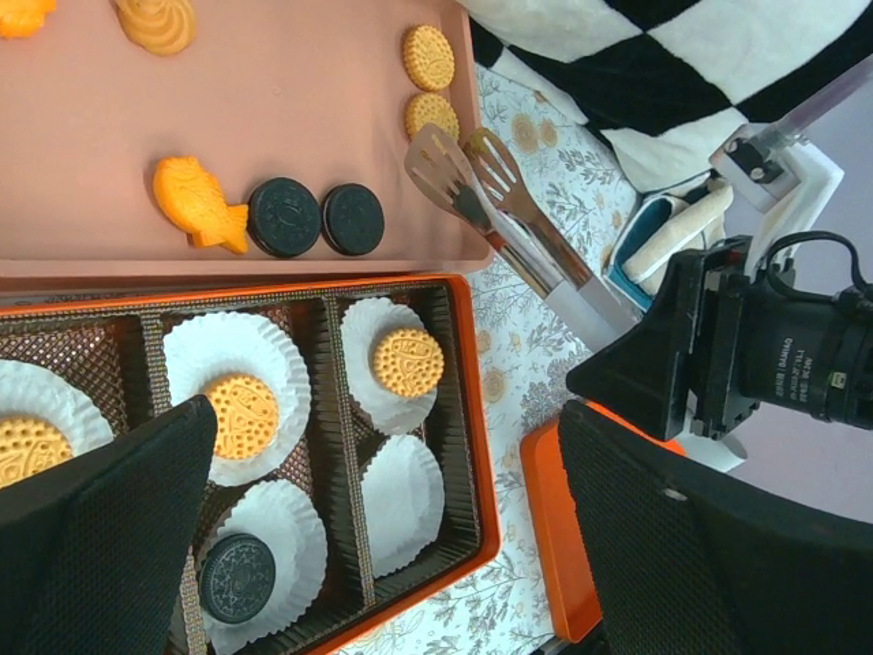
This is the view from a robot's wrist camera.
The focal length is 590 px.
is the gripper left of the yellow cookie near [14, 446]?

No.

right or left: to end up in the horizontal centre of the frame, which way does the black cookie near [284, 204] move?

Right.

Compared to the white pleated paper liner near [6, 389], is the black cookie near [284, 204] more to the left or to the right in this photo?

Right.

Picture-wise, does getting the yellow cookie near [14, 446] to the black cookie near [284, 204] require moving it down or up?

Up.

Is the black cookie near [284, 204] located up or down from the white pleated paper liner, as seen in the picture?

Up.

